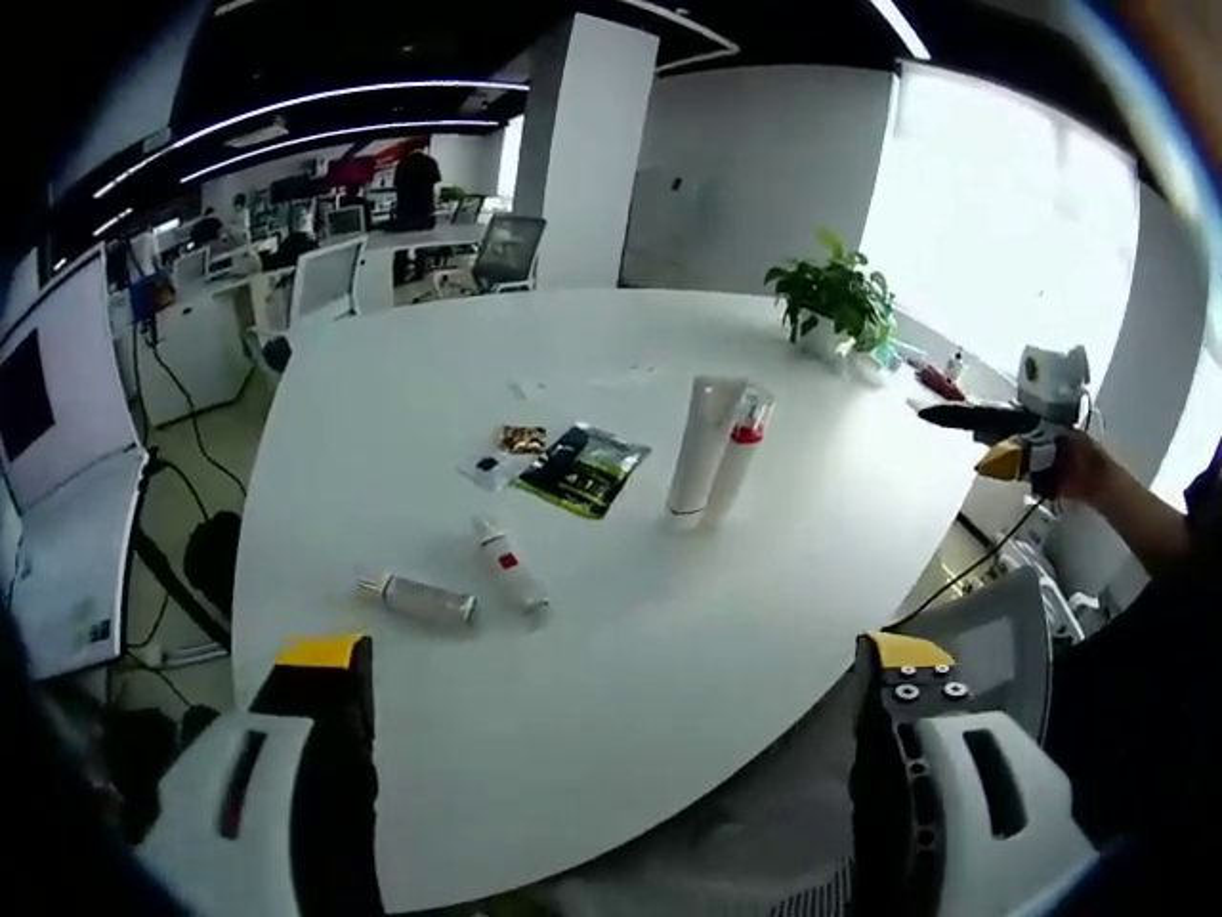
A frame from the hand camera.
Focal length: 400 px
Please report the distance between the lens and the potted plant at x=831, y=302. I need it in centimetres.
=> The potted plant at x=831, y=302 sits about 92.2 centimetres away.
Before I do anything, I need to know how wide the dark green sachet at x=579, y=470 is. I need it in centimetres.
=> Around 11.4 centimetres, I'd say.
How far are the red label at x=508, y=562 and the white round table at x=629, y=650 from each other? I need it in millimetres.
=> approx 132 millimetres
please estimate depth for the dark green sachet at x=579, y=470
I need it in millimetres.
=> That's 499 millimetres.
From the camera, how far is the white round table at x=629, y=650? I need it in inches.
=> Around 12.7 inches.
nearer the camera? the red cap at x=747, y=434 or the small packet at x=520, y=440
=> The red cap is closer to the camera.
